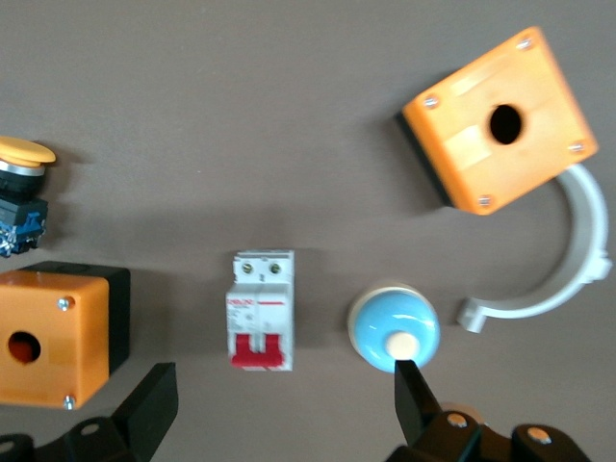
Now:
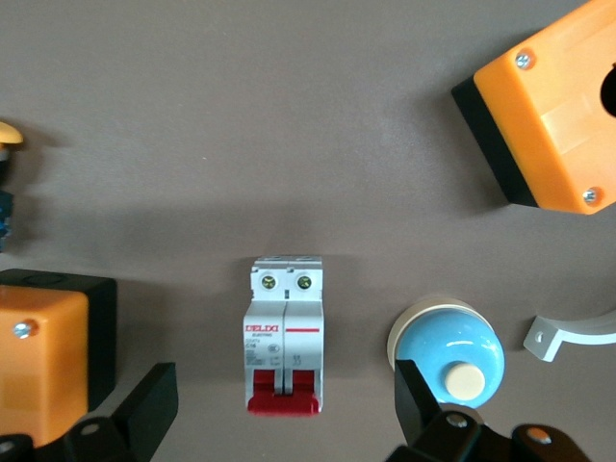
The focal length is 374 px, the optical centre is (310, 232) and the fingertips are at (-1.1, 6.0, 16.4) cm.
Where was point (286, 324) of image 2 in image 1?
[259, 299]
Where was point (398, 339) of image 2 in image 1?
[356, 315]
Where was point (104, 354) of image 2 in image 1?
[120, 328]
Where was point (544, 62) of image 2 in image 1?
[444, 103]
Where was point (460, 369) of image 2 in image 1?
[399, 336]
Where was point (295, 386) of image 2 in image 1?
[266, 346]
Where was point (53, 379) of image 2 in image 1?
[85, 343]
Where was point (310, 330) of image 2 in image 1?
[277, 303]
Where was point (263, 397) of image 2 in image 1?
[242, 353]
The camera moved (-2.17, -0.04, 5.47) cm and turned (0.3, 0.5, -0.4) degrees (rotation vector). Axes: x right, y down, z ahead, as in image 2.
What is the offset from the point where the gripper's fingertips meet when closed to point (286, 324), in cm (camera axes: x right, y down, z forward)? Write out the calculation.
Same point in image 1: (259, 299)
Lens distortion: small
Corrected for the turn = (259, 299) rotated by (-0.3, -0.5, 0.4) degrees = (255, 301)
Disparity in x = 255 - 286 = -31 px
Pixels from centre = 255 - 310 = -55 px
Depth = (focal length * move right - pixels from centre * move ahead) / disparity = (374 * (-2.17) - (-55) * 5.47) / (-31) = (-811.58 - (-300.85)) / (-31) = -510.73 / (-31) = 16.5 cm
Right of the camera = (x - centre x) * depth / focal length = (286 - 310) * 16.5 / 374 = -1.1 cm
Down from the camera = (y - centre y) * depth / focal length = (324 - 232) * 16.5 / 374 = 4.1 cm
From the fingertips = (right, down, depth) - fingertips = (-1.1, 4.1, 16.5) - (-1.1, 6.0, 16.4) = (0.0, -1.9, 0.1) cm
Would the fingertips close on that exact spot? no
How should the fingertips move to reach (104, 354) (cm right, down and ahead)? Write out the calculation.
Same point in image 1: (120, 328)
Lens distortion: small
Corrected for the turn = (120, 328) rotated by (-0.3, -0.5, 0.4) degrees = (115, 329)
Disparity in y = 329 - 354 = -25 px
Pixels from centre = 329 - 232 = 97 px
Depth = (focal length * move down - pixels from centre * move ahead) / disparity = (374 * (-0.04) - 97 * 5.47) / (-25) = (-14.96 - 530.59) / (-25) = -545.55 / (-25) = 21.8 cm
Right of the camera: about -12.2 cm
Down from the camera: about 7.2 cm
From the fingertips = (right, down, depth) - fingertips = (-12.2, 7.2, 21.8) - (-1.1, 6.0, 16.4) = (-11.1, 1.2, 5.4) cm
Would the fingertips close on that exact spot? no
